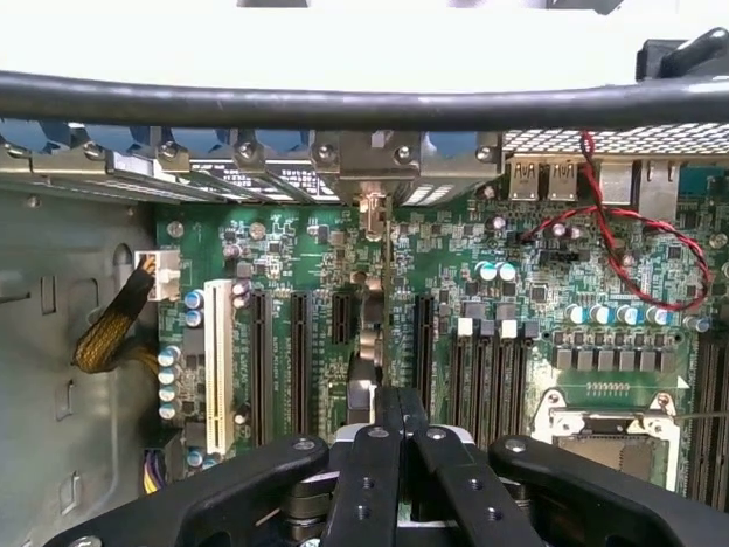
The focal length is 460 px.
1. Camera-to-surface at 123,18 range? (Unit: cm)
7.6 cm
2. What's the range from the camera to the surface at 655,434? (Unit: cm)
22.9 cm
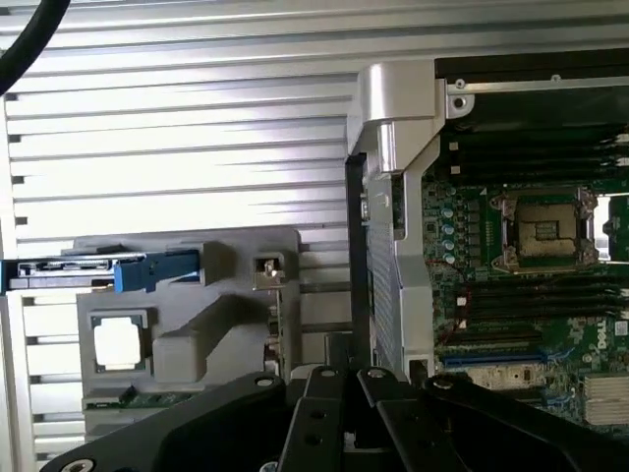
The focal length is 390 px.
3. Camera-to-surface at 533,364 range? (Unit: cm)
35.6 cm
4. What's the range from the camera to the surface at 510,141? (Unit: cm)
34.3 cm
